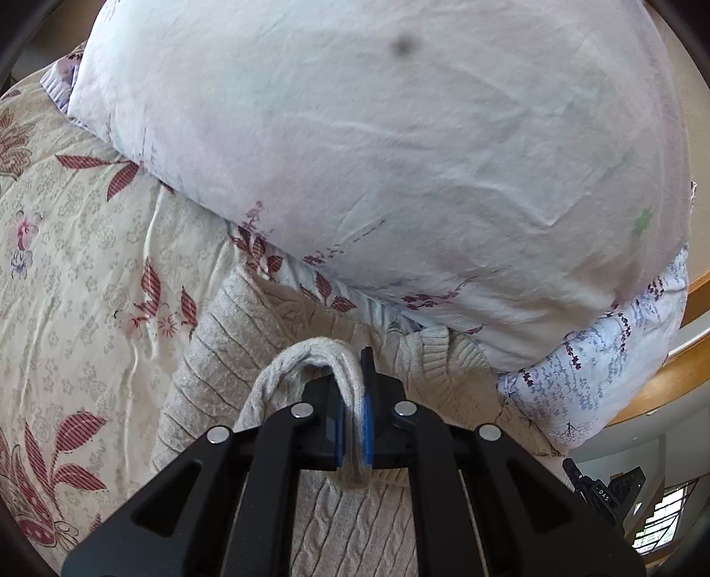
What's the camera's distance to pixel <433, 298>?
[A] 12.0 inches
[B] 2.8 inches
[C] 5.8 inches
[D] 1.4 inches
[C] 5.8 inches
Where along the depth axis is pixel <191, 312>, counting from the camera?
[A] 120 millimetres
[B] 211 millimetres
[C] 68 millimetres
[A] 120 millimetres
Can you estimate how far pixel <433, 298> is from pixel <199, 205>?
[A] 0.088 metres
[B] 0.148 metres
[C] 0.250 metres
[B] 0.148 metres
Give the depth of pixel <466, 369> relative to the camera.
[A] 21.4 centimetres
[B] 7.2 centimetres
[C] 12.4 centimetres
[A] 21.4 centimetres
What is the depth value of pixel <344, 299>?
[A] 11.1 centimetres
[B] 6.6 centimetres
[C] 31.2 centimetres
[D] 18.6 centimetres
[D] 18.6 centimetres
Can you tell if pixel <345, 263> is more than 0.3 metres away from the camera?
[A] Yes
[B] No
[B] No
